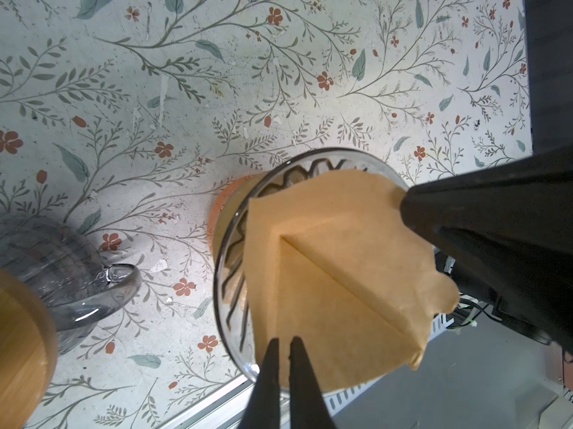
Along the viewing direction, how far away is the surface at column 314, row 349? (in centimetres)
11.4 centimetres
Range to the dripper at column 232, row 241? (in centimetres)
9.5 centimetres
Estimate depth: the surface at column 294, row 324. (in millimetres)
121 millimetres
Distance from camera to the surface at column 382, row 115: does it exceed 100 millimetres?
yes
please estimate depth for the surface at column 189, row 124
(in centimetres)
22.2 centimetres
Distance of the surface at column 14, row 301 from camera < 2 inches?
no
